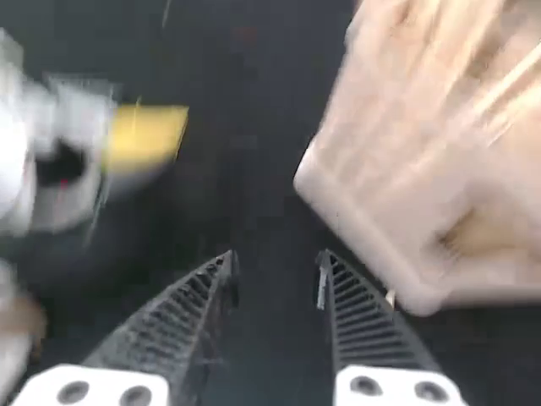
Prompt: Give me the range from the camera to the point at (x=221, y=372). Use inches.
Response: 9.2

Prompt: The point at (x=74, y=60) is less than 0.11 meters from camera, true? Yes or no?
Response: no

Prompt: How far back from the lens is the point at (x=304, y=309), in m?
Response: 0.244

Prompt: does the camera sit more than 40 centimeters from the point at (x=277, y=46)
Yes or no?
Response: no

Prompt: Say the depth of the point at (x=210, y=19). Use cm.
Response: 28.1

